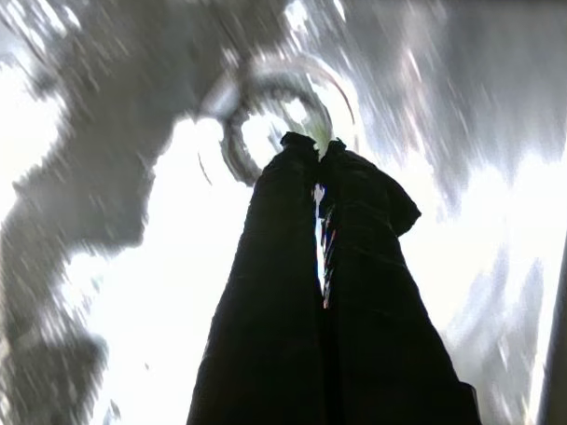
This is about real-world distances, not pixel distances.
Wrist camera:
> How far is it from the spot at pixel column 398, row 36 over to the spot at pixel column 151, row 162? Round it.
8 in
> How far is the spot at pixel column 142, row 345 from the spot at pixel column 312, row 93? Round it.
I get 9 in.
> For this image, determine the depth of the spot at pixel column 172, row 413. Round it.
It's about 20 in away.
> Quick one: depth of the spot at pixel column 142, row 345? Round it.
The spot at pixel column 142, row 345 sits about 19 in away.
> Kindly provide the distance between the spot at pixel column 66, row 80 and the spot at pixel column 172, row 413. Round it.
Approximately 11 in.
> How far back from the lens is the spot at pixel column 9, row 245? Round it.
It's roughly 18 in from the lens.
> Tell me the distance between the camera and the spot at pixel column 151, row 162. Round it.
I'd estimate 18 in.
